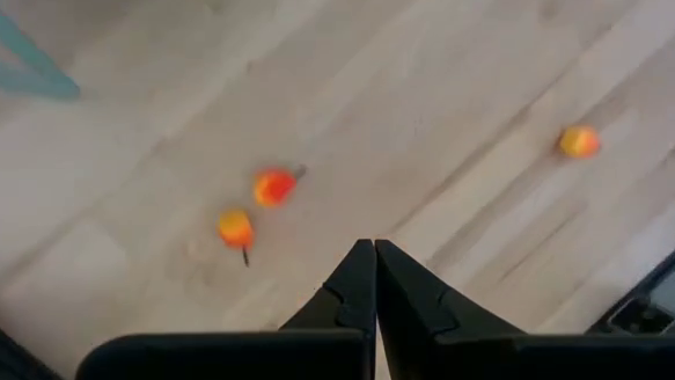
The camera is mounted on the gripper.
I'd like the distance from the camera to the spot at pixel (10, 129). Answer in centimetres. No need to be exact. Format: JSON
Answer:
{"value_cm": 30}
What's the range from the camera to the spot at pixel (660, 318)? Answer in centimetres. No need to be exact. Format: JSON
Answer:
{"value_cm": 37}
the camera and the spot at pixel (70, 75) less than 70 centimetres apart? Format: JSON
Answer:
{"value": true}
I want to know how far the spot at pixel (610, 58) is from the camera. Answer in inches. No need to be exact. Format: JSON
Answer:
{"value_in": 14}
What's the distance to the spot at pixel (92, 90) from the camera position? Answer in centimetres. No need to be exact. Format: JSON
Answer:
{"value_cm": 30}
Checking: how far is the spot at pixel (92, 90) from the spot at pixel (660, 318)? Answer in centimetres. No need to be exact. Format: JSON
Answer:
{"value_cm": 56}
